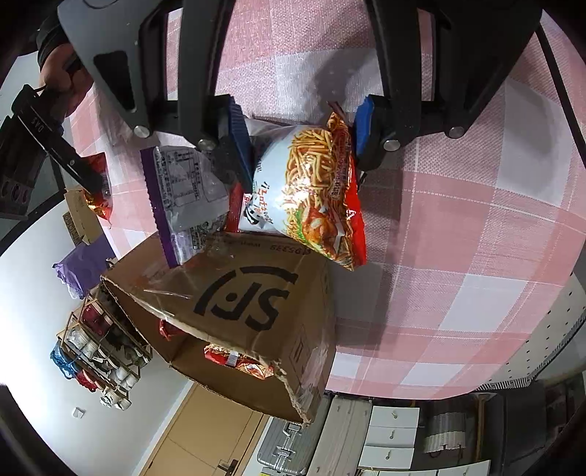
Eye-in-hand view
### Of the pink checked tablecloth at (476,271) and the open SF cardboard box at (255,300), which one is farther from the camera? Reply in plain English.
I'd go with the pink checked tablecloth.

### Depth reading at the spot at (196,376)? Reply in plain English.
Around 27.7 centimetres.

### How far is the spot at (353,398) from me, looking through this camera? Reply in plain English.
Estimated at 159.1 centimetres.

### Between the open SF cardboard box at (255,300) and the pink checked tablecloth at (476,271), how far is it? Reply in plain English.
Roughly 20.5 centimetres.

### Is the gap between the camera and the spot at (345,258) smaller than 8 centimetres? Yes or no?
no

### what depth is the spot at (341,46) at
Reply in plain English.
It's 11.7 centimetres away.

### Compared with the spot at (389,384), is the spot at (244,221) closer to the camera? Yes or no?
yes

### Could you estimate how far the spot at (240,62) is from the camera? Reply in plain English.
Maybe 14.2 centimetres.

